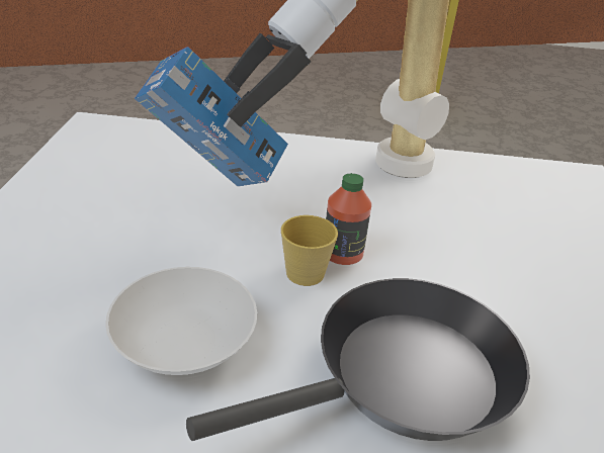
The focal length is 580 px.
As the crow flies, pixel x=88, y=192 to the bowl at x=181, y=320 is 0.356 m.
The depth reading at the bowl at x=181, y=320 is 0.745 m.
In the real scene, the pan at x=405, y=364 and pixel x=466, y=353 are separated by 0.084 m, point to point.
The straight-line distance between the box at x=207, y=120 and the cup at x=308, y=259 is 0.224 m.
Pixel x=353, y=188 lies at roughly 0.810 m from the camera.
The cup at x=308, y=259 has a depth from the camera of 0.784 m.
